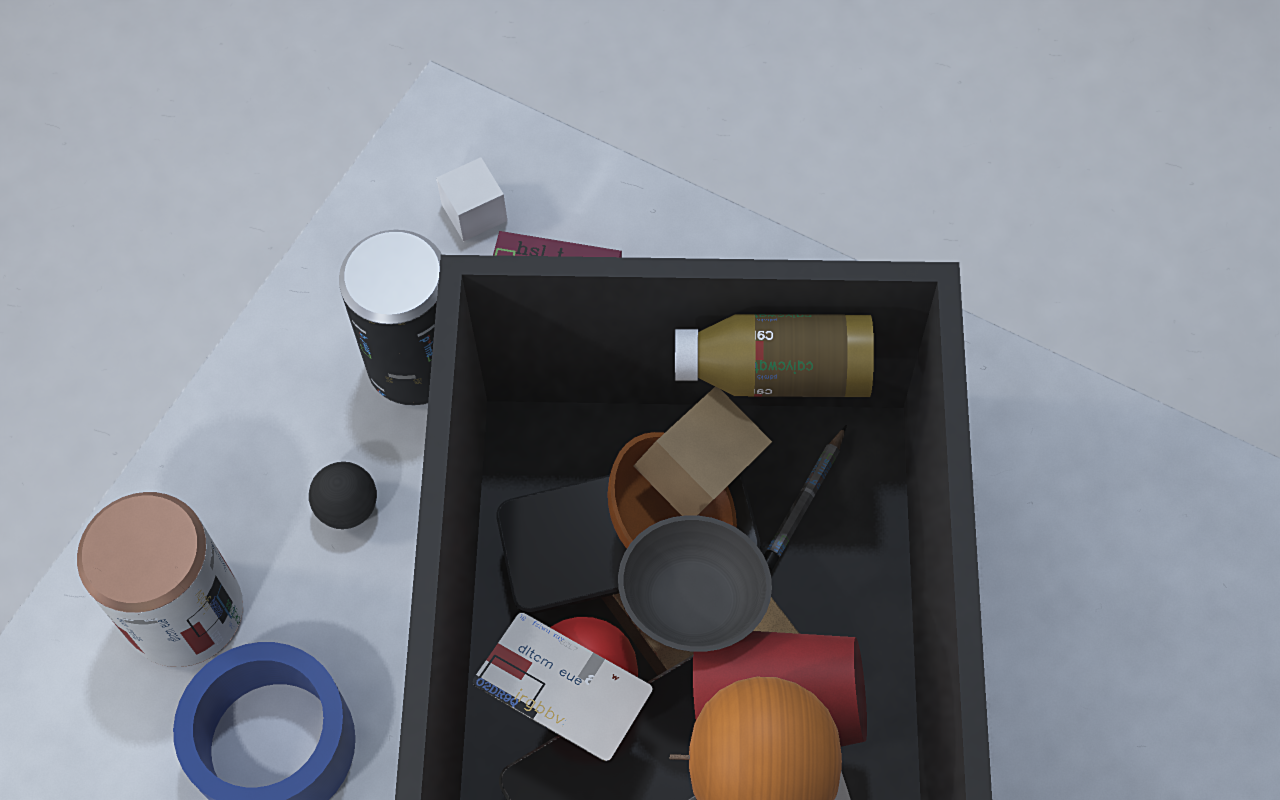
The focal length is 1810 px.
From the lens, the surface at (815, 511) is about 1.156 m away.
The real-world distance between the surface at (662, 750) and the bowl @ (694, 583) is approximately 0.104 m.
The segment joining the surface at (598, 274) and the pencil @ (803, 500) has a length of 0.216 m.
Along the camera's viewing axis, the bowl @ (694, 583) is 1.015 m out.
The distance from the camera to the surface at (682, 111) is 2.270 m.
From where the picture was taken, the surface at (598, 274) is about 1.043 m away.
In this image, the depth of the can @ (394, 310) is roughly 1.089 m.
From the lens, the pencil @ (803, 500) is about 1.150 m away.
